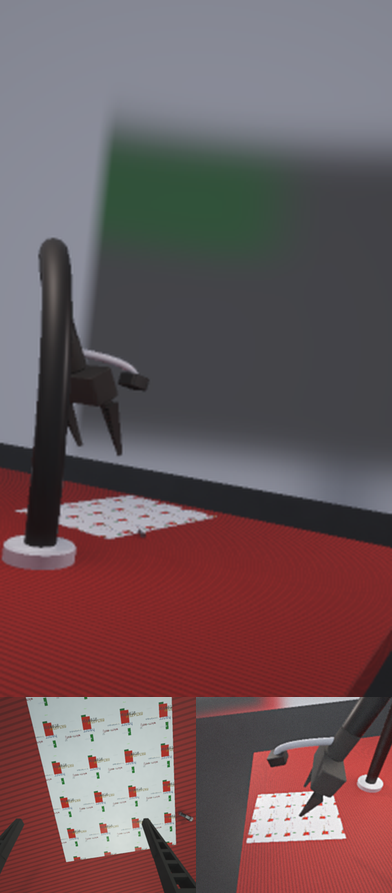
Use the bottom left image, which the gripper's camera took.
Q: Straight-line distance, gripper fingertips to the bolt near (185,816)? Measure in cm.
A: 19.9 cm.
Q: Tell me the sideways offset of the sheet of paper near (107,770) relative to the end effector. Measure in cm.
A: Right 3.1 cm.
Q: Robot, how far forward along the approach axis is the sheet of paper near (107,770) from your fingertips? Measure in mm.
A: 113 mm.
